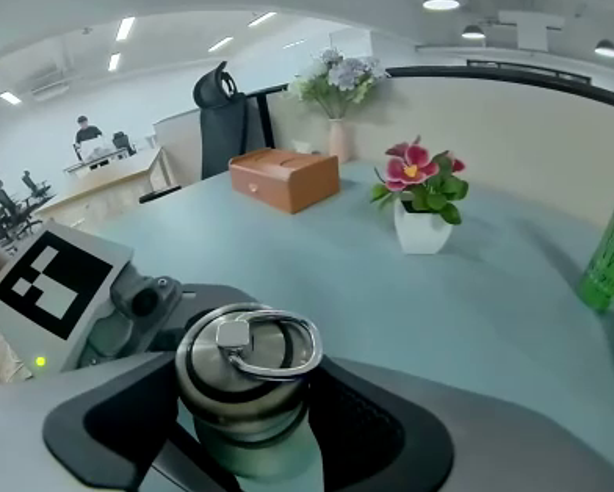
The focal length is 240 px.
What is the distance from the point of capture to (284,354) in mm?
80

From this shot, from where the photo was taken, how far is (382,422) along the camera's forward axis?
0.054 meters

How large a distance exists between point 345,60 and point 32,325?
0.740 metres

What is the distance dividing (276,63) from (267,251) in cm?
545.0

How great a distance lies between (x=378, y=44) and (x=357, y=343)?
5.748 metres

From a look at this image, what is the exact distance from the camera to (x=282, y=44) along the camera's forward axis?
4.145 metres

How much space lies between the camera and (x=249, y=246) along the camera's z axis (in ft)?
1.276

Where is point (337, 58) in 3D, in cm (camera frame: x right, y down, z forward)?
(10.4, -48.7, 53.8)

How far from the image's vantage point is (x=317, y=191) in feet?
1.627

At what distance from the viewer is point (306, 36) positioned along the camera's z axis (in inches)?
159.41

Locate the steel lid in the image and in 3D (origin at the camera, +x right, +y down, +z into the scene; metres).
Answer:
(248, 367), at (-0.018, 0.040, 0.071)

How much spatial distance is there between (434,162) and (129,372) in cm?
32.3

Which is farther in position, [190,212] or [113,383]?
[190,212]

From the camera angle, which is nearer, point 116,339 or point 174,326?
point 116,339

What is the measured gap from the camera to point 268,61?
167.10 inches

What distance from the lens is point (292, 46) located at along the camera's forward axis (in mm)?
4065

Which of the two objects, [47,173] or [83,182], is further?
[47,173]

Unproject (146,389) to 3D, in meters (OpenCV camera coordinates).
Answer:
(-0.048, 0.046, 0.056)
